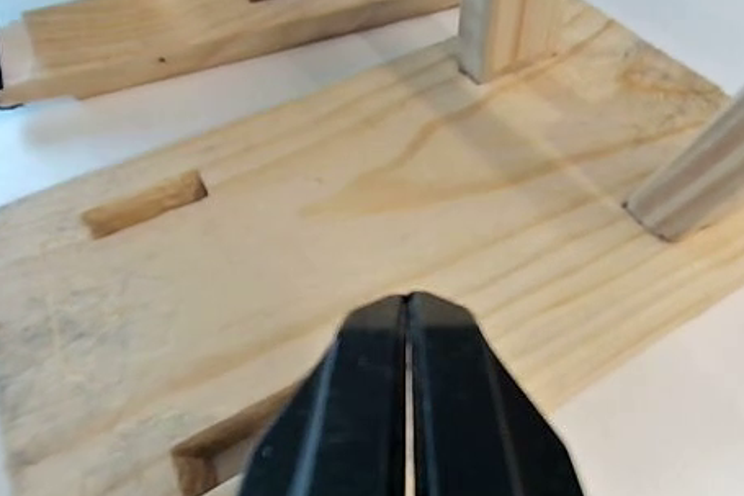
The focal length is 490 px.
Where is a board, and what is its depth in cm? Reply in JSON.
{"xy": [146, 333], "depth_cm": 12.9}
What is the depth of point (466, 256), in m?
0.141
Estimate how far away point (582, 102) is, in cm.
17.3
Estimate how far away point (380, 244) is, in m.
0.144
